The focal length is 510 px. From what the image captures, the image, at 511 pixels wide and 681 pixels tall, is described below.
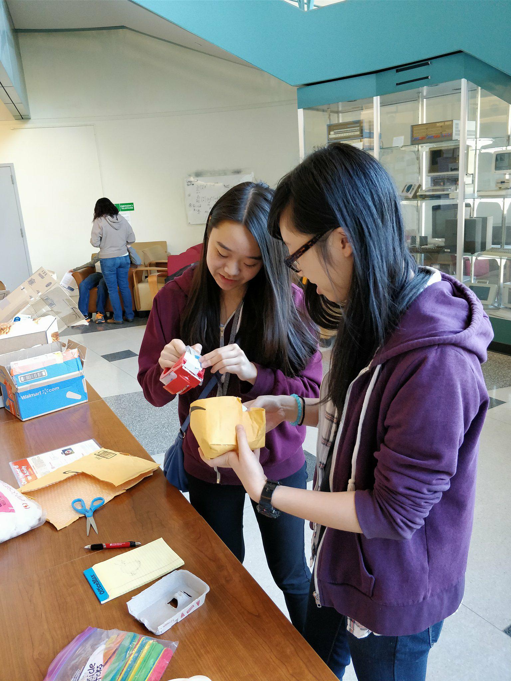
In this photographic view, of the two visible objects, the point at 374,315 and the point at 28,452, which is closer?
the point at 374,315

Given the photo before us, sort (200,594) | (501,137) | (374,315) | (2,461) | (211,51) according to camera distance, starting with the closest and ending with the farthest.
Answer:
(374,315) → (200,594) → (2,461) → (501,137) → (211,51)

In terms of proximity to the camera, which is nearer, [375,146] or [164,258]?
[375,146]

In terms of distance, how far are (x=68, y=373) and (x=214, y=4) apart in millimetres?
4183

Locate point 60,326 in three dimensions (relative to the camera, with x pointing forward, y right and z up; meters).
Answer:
(2.36, -0.91, 0.06)

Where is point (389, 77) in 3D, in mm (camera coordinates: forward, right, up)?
(4570, 1206, 2374)

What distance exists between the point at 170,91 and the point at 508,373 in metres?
6.70

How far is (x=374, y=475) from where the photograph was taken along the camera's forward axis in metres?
0.78

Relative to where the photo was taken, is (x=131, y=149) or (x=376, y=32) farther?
(x=131, y=149)

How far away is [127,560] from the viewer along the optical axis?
1.04 meters

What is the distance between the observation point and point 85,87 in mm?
7824

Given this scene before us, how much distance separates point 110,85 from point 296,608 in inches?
329

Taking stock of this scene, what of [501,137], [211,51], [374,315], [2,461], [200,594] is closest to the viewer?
[374,315]

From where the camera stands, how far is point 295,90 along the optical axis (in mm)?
7750

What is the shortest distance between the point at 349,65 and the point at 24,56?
17.9 feet

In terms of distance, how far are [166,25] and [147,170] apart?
2.11 m

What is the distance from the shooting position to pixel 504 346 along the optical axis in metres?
4.46

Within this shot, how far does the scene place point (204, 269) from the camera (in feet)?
4.51

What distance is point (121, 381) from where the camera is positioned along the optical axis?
14.1 feet

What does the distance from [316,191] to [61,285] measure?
1.74m

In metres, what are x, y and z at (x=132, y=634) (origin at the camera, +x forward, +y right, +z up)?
(0.83, -0.20, -0.48)

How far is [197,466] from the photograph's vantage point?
1363 millimetres

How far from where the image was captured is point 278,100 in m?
7.80
